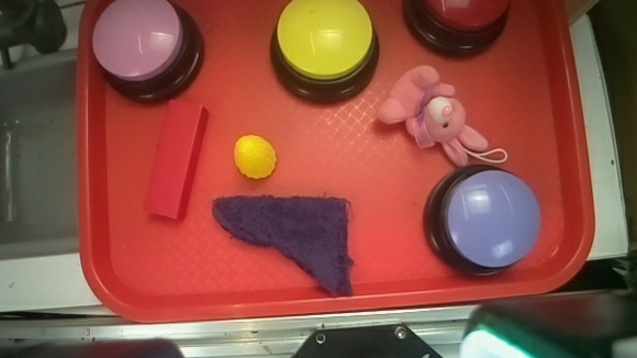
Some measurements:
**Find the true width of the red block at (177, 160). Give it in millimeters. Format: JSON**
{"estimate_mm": 34}

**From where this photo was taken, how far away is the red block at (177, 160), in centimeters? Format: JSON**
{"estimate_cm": 29}

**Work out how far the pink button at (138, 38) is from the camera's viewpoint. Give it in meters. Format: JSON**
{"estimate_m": 0.27}

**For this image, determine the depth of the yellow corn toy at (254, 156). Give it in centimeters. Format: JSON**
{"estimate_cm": 28}

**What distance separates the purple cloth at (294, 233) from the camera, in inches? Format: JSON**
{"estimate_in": 11}

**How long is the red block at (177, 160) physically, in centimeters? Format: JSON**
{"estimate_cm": 9}

